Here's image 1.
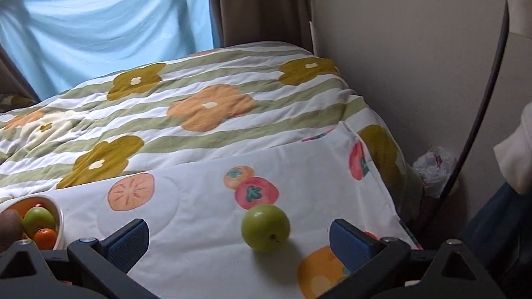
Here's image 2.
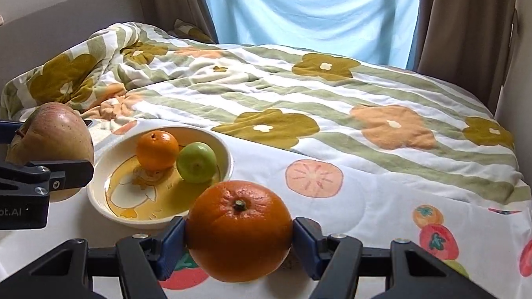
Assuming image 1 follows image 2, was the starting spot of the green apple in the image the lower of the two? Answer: no
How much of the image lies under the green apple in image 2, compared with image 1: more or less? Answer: more
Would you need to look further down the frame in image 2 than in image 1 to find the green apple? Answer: no
